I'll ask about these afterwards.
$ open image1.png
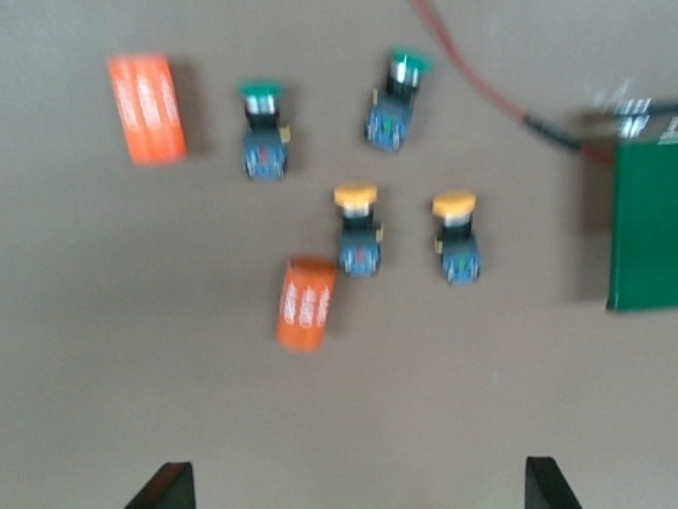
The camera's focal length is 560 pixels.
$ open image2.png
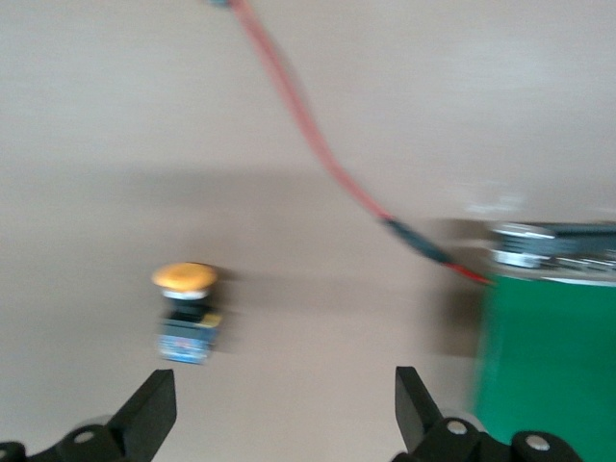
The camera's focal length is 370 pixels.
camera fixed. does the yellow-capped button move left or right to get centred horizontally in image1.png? left
